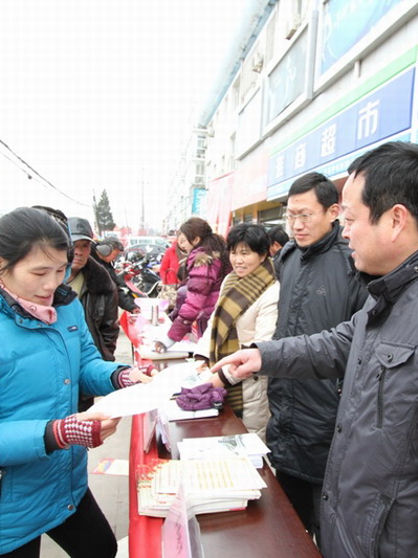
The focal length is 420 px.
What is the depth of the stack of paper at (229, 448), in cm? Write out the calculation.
Edges: (179, 441), (269, 452)
True size ≈ 35.8 cm
Apparent size = √((269 − 179)² + (452 − 441)²) = 91 px
Depth = focal length × true size / apparent size = 420 × 35.8 / 91 = 165.2 cm
